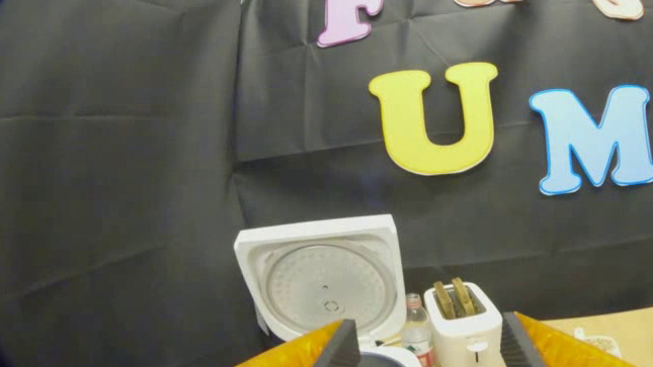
the white toaster at (465, 329) distance from lens: 0.496 m
the small bottle at (416, 331) or the spot at pixel (373, 120) in front: The small bottle at (416, 331)
more remote of the spot at pixel (318, 176) and the spot at pixel (311, 239): The spot at pixel (318, 176)
depth reading for the spot at pixel (611, 223): 0.616 m
